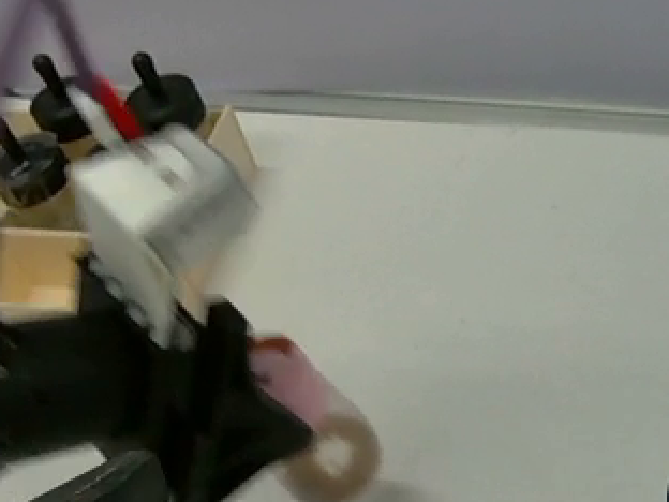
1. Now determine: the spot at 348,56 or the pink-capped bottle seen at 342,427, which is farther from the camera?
spot at 348,56
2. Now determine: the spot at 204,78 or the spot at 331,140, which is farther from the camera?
spot at 204,78
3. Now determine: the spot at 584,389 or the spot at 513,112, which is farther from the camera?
spot at 513,112
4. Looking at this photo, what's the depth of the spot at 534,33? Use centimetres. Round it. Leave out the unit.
72
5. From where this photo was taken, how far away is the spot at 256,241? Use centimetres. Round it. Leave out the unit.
73
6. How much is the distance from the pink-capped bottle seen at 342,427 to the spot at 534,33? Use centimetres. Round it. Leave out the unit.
41
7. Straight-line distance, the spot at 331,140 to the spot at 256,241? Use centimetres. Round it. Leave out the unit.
13
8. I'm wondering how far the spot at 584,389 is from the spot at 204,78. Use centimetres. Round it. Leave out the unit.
55
